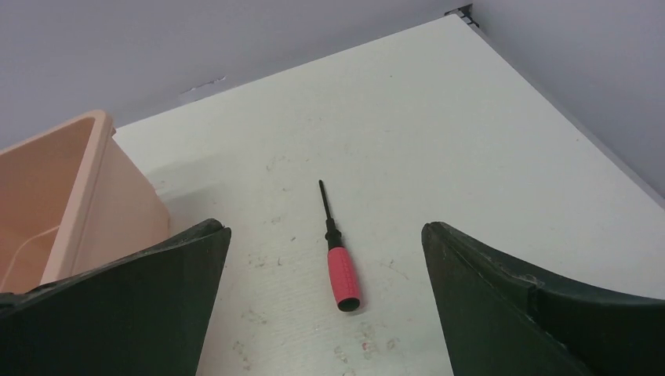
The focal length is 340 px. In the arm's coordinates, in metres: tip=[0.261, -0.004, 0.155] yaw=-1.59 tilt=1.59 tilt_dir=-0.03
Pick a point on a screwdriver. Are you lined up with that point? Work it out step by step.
Screwdriver: pixel (337, 254)
Where the gripper would land if lowered straight down: (381, 337)
Offset right in the picture ~ -0.029 m
Offset up in the picture ~ 0.068 m
Picture right, in the arm's axes = (cos(yaw), sin(yaw)) = (cos(-1.59), sin(-1.59)) = (-0.019, -1.000)
Picture up, in the arm's axes = (-sin(yaw), cos(yaw)) = (1.000, -0.019)
Move = offset right * picture right + offset up * picture up = -0.029 * (-0.019, -1.000) + 0.068 * (1.000, -0.019) = (0.069, 0.028) m
Goal = tip + move = (0.261, -0.004) + (0.069, 0.028) = (0.330, 0.024) m
Distance to move = sqrt(0.069**2 + 0.028**2) = 0.074 m
Lined up (within 0.02 m)? 0.074 >= 0.02, so no
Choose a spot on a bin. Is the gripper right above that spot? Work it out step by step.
Bin: pixel (110, 211)
Where the gripper would land if lowered straight down: (381, 337)
Offset right in the picture ~ -0.199 m
Offset up in the picture ~ 0.085 m
Picture right, in the arm's axes = (cos(yaw), sin(yaw)) = (cos(-1.59), sin(-1.59)) = (-0.019, -1.000)
Picture up, in the arm's axes = (-sin(yaw), cos(yaw)) = (1.000, -0.019)
Move = offset right * picture right + offset up * picture up = -0.199 * (-0.019, -1.000) + 0.085 * (1.000, -0.019) = (0.089, 0.197) m
Goal = tip + move = (0.261, -0.004) + (0.089, 0.197) = (0.350, 0.193) m
Distance to move = sqrt(0.089**2 + 0.197**2) = 0.216 m
Lined up (within 0.02 m)? 0.216 >= 0.02, so no
